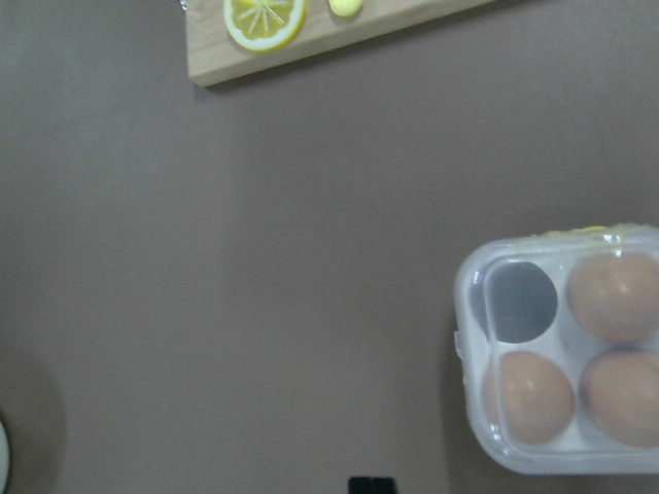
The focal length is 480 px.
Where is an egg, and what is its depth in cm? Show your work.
Location: (536, 391)
Edge pixels: (505, 423), (553, 363)
Apparent size = sqrt((553 - 505)^2 + (423 - 363)^2) = 77 px
True size ≈ 3.7 cm
Depth = focal length * true size / apparent size = 480 * 3.7 / 77 = 23.1 cm
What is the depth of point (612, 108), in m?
0.266
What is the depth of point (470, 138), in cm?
29.0
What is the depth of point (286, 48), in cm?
32.5
